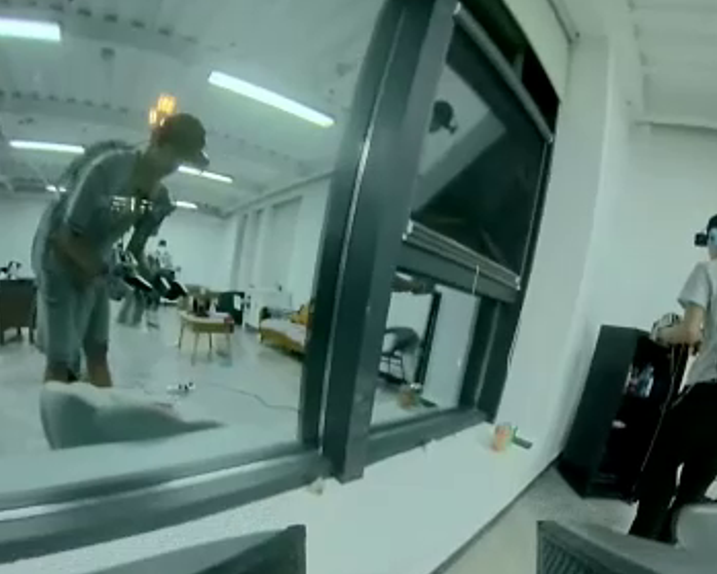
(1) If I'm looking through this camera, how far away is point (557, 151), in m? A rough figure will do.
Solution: 1.27 metres
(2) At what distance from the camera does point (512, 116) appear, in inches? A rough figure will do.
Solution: 42 inches
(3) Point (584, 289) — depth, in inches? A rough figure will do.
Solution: 46 inches
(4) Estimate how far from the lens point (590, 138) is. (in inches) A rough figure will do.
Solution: 46 inches
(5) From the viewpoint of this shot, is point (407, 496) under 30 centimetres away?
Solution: no
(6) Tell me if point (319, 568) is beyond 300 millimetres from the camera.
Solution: yes
